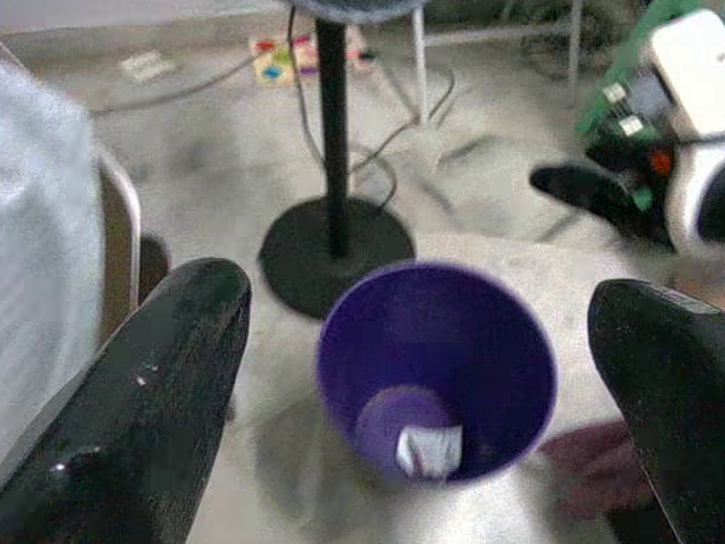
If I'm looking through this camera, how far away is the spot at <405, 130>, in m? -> 1.209 m
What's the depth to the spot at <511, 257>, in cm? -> 103.1 cm
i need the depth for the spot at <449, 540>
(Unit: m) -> 0.771 m
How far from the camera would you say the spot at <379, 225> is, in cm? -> 102.8 cm
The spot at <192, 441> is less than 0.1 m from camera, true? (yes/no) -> Yes
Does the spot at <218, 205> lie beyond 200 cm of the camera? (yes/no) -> No
